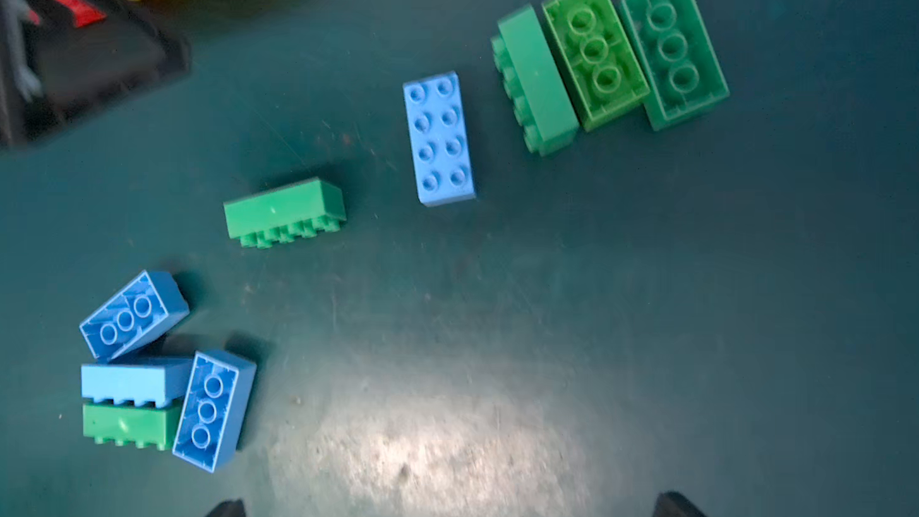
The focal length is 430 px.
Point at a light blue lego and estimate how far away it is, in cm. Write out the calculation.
Position in the image: (147, 306)
Edges: (89, 348), (176, 286)
Span in the image = sqrt((176 - 89)**2 + (348 - 286)**2) = 107 px
True span ~ 7.0 cm
Depth = focal length * true span / span in the image = 430 * 7.0 / 107 = 28.1 cm
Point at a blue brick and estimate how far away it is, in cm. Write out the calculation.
Position in the image: (433, 96)
Edges: (429, 77), (448, 202)
Span in the image = sqrt((448 - 429)**2 + (202 - 77)**2) = 126 px
True span ~ 6.7 cm
Depth = focal length * true span / span in the image = 430 * 6.7 / 126 = 22.9 cm
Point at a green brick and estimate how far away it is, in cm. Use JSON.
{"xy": [660, 12], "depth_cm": 21.9}
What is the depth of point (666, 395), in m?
0.24
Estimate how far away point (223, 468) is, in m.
0.29
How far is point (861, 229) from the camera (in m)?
0.22
